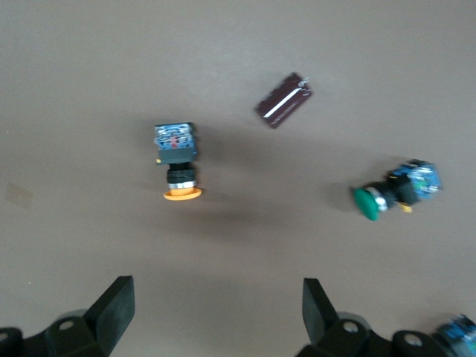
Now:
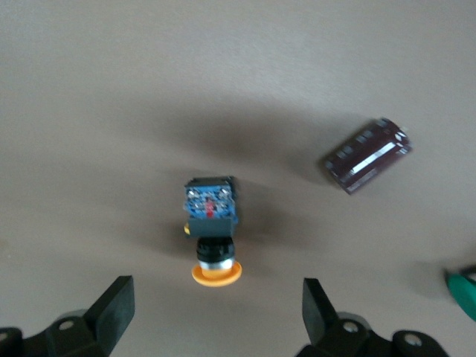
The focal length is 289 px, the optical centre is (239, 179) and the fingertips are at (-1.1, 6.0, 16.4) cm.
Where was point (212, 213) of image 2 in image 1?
[176, 144]
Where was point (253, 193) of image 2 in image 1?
[207, 135]
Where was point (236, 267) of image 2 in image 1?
[197, 189]
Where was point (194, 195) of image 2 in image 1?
[162, 133]
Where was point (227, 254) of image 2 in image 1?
[189, 177]
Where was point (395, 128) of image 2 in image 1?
[300, 78]
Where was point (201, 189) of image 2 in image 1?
[167, 127]
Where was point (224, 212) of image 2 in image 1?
[184, 143]
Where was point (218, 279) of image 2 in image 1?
[182, 195]
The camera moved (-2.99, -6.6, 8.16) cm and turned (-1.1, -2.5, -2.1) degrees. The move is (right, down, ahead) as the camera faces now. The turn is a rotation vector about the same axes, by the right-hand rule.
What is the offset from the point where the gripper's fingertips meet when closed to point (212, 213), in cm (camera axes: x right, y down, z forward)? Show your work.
In image 1: (176, 144)
Lens distortion: small
With the camera's turn undone = (176, 144) rotated by (1.1, 2.5, 2.1) degrees = (190, 137)
Parallax in y = 137 - 213 = -76 px
Pixels from centre = 137 - 179 = -42 px
Depth = (focal length * move down - pixels from centre * move ahead) / parallax = (289 * (-6.6) - (-42) * 8.16) / (-76) = (-1907.4 - (-342.72)) / (-76) = -1564.68 / (-76) = 20.6 cm
Right of the camera = (x - centre x) * depth / focal length = (212 - 239) * 20.6 / 289 = -1.9 cm
Down from the camera = (y - centre y) * depth / focal length = (213 - 179) * 20.6 / 289 = 2.4 cm
Offset = (right, down, depth) - fingertips = (-1.9, 2.4, 20.6) - (-1.1, 6.0, 16.4) = (-0.8, -3.6, 4.2) cm
Is that point where the fingertips would close? no
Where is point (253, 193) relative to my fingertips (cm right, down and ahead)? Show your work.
In image 1: (207, 135)
Lens distortion: small
With the camera's turn undone = (207, 135) rotated by (1.1, 2.5, 2.1) degrees = (221, 129)
Parallax in y = 129 - 193 = -64 px
Pixels from centre = 129 - 179 = -50 px
Depth = (focal length * move down - pixels from centre * move ahead) / parallax = (289 * (-6.6) - (-50) * 8.16) / (-64) = (-1907.4 - (-408)) / (-64) = -1499.4 / (-64) = 23.4 cm
Right of the camera = (x - centre x) * depth / focal length = (253 - 239) * 23.4 / 289 = 1.1 cm
Down from the camera = (y - centre y) * depth / focal length = (193 - 179) * 23.4 / 289 = 1.1 cm
Offset = (right, down, depth) - fingertips = (1.1, 1.1, 23.4) - (-1.1, 6.0, 16.4) = (2.2, -4.9, 7.0) cm
Is that point where the fingertips would close? no
